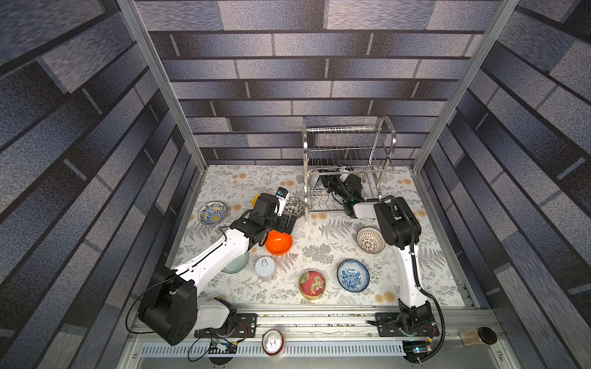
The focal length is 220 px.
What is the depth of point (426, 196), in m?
1.172
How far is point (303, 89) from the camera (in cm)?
94.9
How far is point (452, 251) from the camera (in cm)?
98.0
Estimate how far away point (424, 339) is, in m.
0.731
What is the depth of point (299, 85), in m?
0.937
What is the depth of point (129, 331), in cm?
42.3
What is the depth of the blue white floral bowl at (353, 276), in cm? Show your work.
Edges: (346, 290), (360, 261)
Real span ≈ 11.6 cm
Span in pixels = √((360 − 346)² + (290 − 261)²) = 32 px
Depth = focal length × real span / span in pixels = 220 × 11.6 / 32 = 79.8 cm
